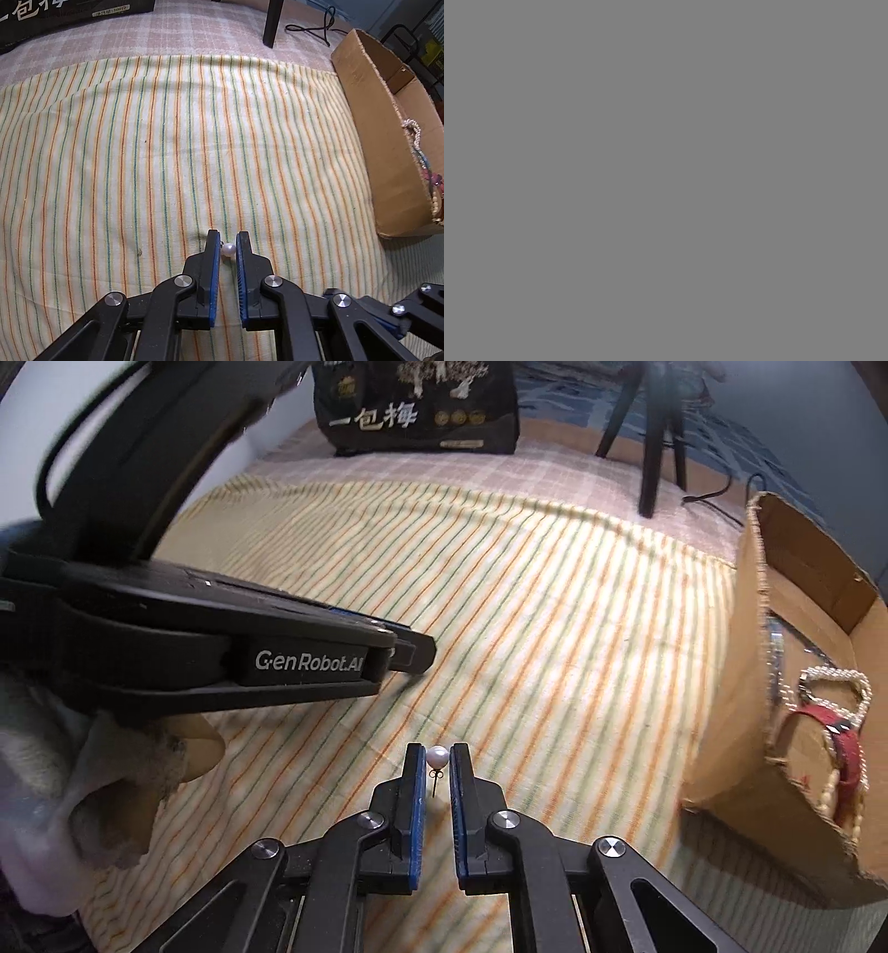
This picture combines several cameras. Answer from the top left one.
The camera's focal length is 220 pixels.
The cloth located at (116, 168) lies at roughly 5.1 inches from the camera.
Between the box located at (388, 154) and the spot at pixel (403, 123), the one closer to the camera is the spot at pixel (403, 123).
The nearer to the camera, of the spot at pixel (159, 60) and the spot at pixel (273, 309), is the spot at pixel (273, 309).
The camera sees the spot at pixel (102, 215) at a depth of 4.6 inches.
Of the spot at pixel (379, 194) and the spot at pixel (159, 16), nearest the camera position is the spot at pixel (379, 194).
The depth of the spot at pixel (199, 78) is 6.8 inches.
